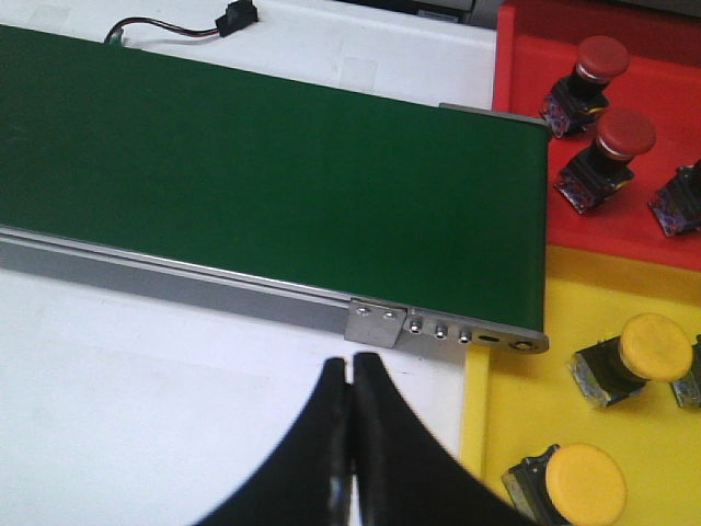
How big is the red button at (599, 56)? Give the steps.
Real size ≈ 3.6 cm
Edges: (578, 56), (629, 56)
Size in pixels = 629 - 578 = 51 px
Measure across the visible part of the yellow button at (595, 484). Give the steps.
Real size ≈ 3.7 cm
Edges: (546, 484), (624, 484)
Size in pixels = 624 - 546 = 78 px
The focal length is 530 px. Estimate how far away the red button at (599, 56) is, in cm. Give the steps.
Depth = focal length · real size / size in pixels = 530 · 3.6 / 51 = 37.4 cm
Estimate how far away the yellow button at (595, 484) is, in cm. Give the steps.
Depth = focal length · real size / size in pixels = 530 · 3.7 / 78 = 25.1 cm
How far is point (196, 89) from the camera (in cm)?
36.7
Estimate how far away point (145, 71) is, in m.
0.371
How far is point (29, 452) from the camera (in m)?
0.322
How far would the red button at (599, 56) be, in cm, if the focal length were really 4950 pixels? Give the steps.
Depth = focal length · real size / size in pixels = 4950 · 3.6 / 51 = 349.4 cm
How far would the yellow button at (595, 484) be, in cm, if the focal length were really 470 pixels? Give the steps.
Depth = focal length · real size / size in pixels = 470 · 3.7 / 78 = 22.3 cm
